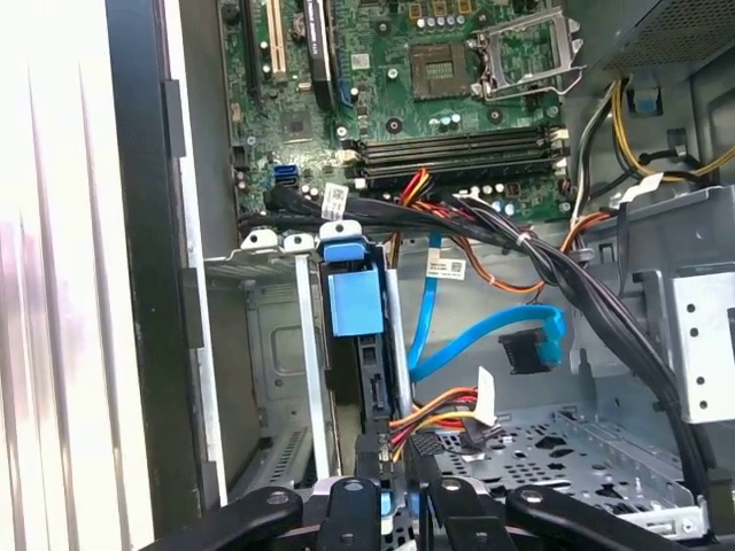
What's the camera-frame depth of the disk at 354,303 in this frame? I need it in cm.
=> about 19.0 cm
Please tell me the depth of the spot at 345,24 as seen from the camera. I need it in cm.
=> about 33.9 cm
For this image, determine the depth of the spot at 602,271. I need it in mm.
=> about 297 mm
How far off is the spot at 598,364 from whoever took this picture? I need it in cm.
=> about 28.9 cm
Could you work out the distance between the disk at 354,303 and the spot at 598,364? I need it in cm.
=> about 18.8 cm
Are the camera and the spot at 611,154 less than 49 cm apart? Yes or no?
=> yes
